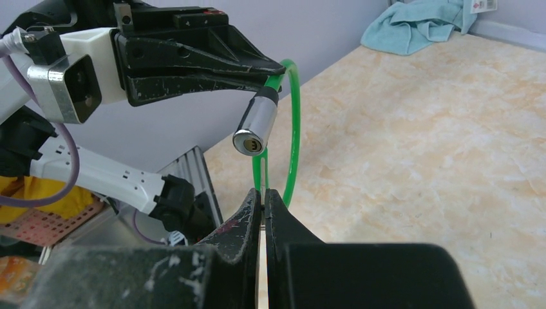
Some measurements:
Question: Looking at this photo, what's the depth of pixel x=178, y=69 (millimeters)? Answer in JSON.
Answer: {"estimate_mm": 227}

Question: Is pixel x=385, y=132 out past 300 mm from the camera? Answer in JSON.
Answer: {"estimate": true}

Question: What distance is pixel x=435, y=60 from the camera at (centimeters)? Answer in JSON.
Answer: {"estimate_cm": 62.7}

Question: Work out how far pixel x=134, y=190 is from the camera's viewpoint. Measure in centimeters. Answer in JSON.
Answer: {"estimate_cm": 48.5}

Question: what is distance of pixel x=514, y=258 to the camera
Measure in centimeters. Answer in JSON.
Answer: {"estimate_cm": 34.6}

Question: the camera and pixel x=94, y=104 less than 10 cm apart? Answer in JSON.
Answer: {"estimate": false}

